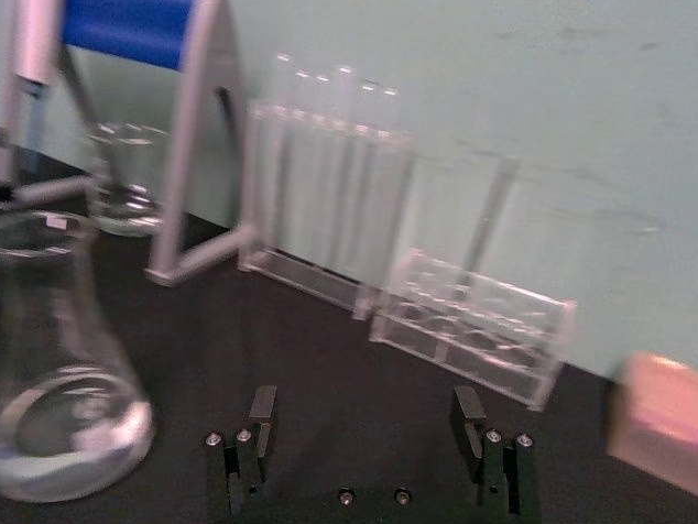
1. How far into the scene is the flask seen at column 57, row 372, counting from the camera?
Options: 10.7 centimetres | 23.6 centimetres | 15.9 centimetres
23.6 centimetres
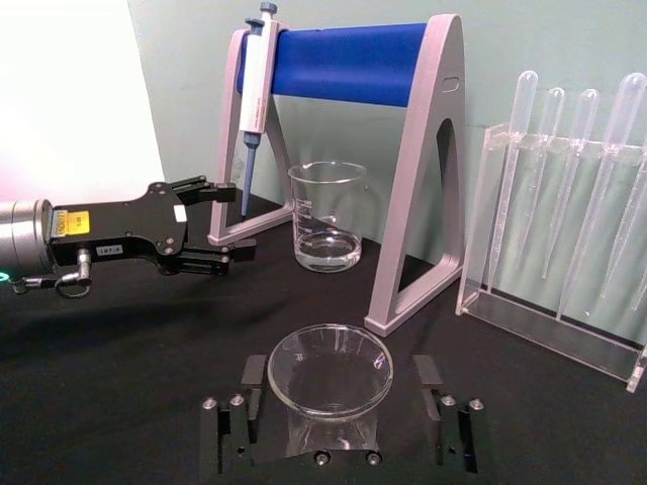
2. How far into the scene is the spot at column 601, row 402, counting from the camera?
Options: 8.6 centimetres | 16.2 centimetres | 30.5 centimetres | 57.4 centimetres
30.5 centimetres
